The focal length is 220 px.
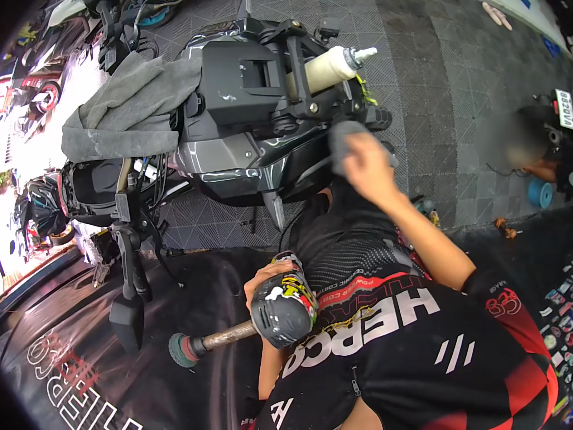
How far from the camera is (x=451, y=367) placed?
126 mm

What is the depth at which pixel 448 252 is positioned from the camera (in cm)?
28.7

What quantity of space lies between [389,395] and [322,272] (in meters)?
0.258

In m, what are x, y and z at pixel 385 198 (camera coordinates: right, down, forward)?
(0.166, -0.028, 0.348)

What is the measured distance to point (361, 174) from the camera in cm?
36.0

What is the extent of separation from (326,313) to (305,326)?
0.075 m

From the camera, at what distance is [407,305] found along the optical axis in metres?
0.225

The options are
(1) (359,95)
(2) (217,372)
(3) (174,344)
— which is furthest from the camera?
(2) (217,372)

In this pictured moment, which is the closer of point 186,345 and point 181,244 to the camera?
point 186,345

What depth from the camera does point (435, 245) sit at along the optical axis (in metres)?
0.301

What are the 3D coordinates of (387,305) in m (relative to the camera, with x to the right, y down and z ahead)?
(0.125, 0.114, 0.240)

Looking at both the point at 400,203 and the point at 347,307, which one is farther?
the point at 400,203

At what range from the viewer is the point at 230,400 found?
47.8 centimetres

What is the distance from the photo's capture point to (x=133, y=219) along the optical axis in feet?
1.119

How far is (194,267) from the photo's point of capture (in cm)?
135.6

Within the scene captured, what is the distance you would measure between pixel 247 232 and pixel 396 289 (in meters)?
1.392

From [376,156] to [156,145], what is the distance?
0.400 m

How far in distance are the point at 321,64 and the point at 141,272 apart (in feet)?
1.771

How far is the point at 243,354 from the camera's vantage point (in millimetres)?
653

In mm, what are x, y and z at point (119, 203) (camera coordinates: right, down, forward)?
(-300, -20, 312)

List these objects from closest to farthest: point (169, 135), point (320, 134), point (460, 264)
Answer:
point (460, 264)
point (169, 135)
point (320, 134)

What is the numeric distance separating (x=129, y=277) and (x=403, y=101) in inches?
60.18

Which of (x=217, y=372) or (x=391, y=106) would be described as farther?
(x=391, y=106)
